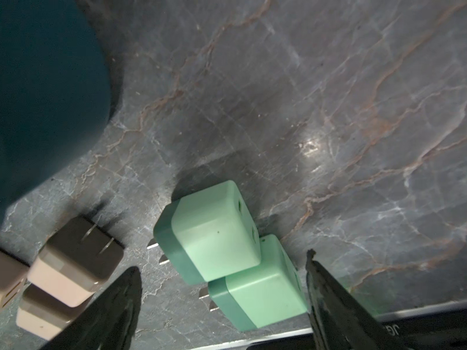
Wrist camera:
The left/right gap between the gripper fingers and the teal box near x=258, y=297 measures 1.9cm right.
